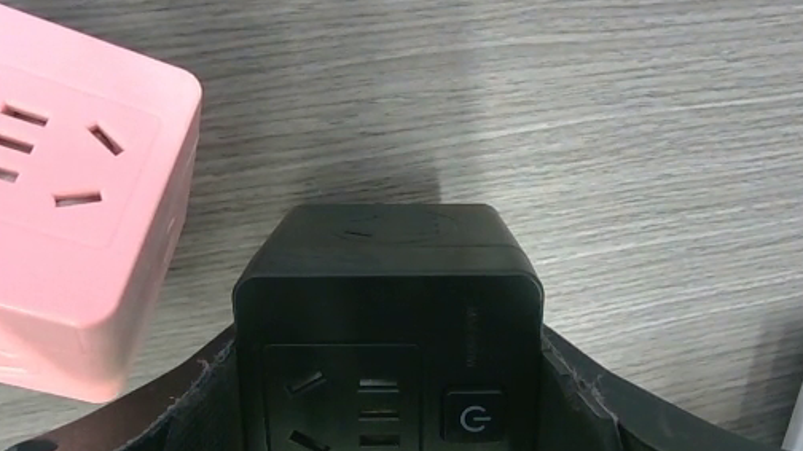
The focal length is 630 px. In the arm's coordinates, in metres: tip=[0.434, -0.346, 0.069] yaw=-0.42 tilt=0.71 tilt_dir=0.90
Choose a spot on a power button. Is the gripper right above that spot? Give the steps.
Power button: pixel (473, 416)
Going straight down, the gripper lands at: (396, 331)
Error right in the image ≈ 0.009 m
Error up in the image ≈ -0.008 m
Image right, in the arm's axes = (cos(yaw), sin(yaw)) = (cos(-0.42), sin(-0.42)) = (0.913, -0.408)
Image up, in the arm's axes = (-sin(yaw), cos(yaw)) = (0.408, 0.913)
Move = error right × image right + error up × image up = 0.009 × (0.913, -0.408) + (-0.008) × (0.408, 0.913) = (0.005, -0.011) m
Goal = tip + move = (0.434, -0.346) + (0.005, -0.011) = (0.439, -0.357) m
Length of the move = √(0.005² + (-0.011)²) = 0.012 m
Lined up (within 0.02 m)? 0.012 < 0.02, so yes
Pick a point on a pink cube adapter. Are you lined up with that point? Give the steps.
Pink cube adapter: pixel (35, 220)
Going straight down, the gripper lands at: (396, 331)
Error right in the image ≈ -0.068 m
Error up in the image ≈ 0.032 m
Image right, in the arm's axes = (cos(yaw), sin(yaw)) = (cos(-0.42), sin(-0.42)) = (0.913, -0.408)
Image up, in the arm's axes = (-sin(yaw), cos(yaw)) = (0.408, 0.913)
Move = error right × image right + error up × image up = -0.068 × (0.913, -0.408) + 0.032 × (0.408, 0.913) = (-0.049, 0.057) m
Goal = tip + move = (0.434, -0.346) + (-0.049, 0.057) = (0.385, -0.289) m
Length of the move = √((-0.049)² + 0.057²) = 0.075 m
Lined up (within 0.02 m)? 0.075 ≥ 0.02, so no
